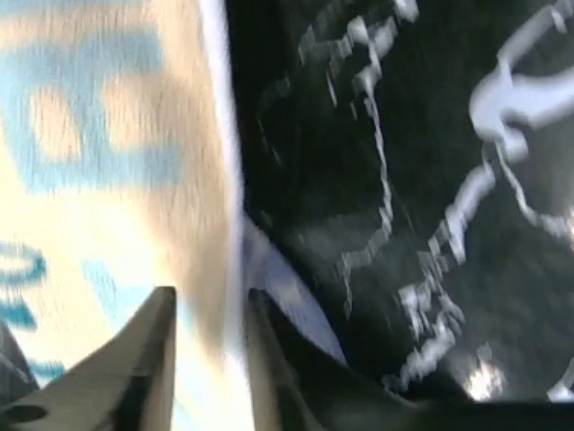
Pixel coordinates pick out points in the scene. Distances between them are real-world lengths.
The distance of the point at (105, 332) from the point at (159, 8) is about ninety-two millimetres.
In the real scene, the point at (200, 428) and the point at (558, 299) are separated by one hundred two millimetres, point to point.
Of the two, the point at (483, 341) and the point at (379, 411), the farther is the point at (483, 341).
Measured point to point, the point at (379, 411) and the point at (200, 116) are seventy-eight millimetres apart.
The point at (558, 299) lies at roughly one hundred sixty-three millimetres from the camera.
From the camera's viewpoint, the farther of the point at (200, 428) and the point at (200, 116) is the point at (200, 428).
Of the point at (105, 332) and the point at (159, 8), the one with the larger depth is the point at (105, 332).
